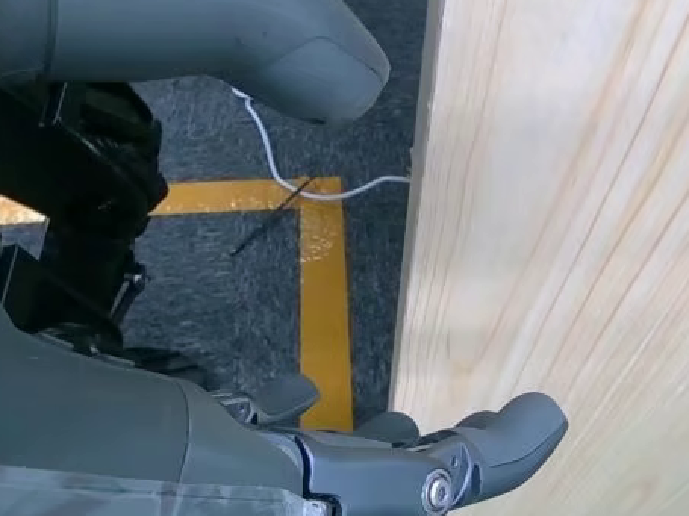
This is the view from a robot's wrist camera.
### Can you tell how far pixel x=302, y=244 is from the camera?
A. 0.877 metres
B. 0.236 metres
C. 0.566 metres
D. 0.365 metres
A

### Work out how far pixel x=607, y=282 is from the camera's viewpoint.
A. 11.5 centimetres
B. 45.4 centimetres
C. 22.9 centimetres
C

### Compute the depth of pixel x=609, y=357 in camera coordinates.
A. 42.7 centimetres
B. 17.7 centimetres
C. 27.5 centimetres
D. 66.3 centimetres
C

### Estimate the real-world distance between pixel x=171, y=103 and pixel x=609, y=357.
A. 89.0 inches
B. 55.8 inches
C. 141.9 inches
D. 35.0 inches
D

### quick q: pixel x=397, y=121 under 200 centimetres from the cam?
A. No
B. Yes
B

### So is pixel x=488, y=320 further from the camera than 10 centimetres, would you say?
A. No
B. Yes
B

